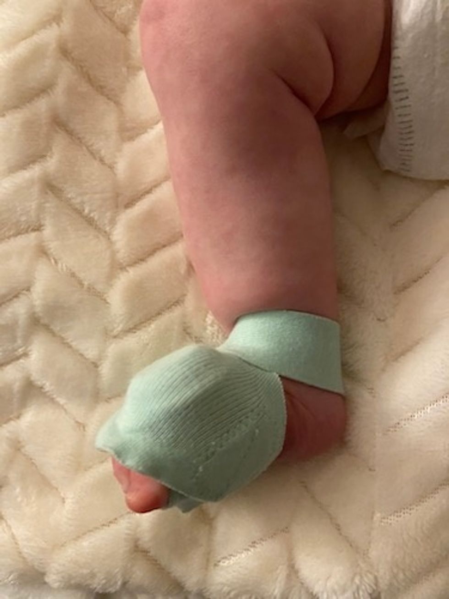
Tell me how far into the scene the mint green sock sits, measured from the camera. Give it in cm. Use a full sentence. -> The mint green sock lies at roughly 46.6cm from the camera.
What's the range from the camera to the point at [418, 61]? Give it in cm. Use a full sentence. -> The point at [418, 61] has a depth from the camera of 50.9cm.
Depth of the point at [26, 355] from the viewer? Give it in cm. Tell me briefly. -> The point at [26, 355] sits 52.3cm from the camera.
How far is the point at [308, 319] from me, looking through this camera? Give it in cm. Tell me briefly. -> The point at [308, 319] lies at roughly 49.7cm from the camera.
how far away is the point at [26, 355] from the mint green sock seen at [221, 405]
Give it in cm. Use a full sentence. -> The vector from the mint green sock seen at [221, 405] to the point at [26, 355] has a length of 9.4cm.
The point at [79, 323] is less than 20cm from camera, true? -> No.
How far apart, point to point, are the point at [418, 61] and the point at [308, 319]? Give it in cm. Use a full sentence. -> A straight line from the point at [418, 61] to the point at [308, 319] would be 10.4cm long.
